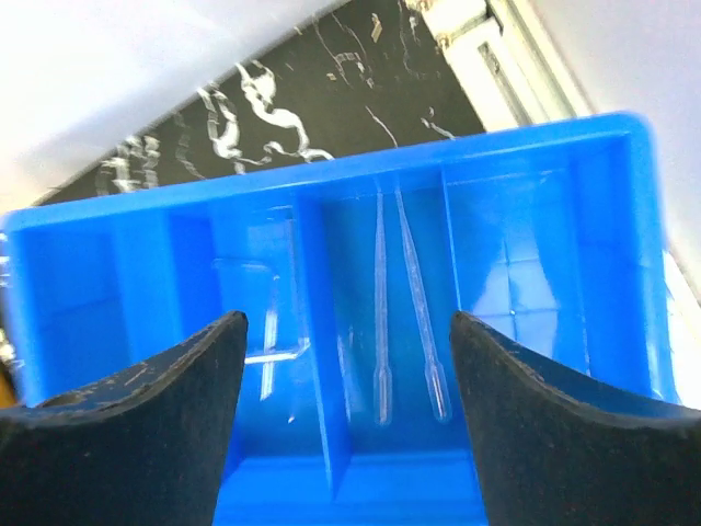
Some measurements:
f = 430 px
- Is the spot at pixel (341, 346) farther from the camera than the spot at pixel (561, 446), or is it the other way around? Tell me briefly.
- the spot at pixel (341, 346)
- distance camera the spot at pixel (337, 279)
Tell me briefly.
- About 11.7 inches.
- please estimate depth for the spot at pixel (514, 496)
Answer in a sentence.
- Its depth is about 3.6 inches.
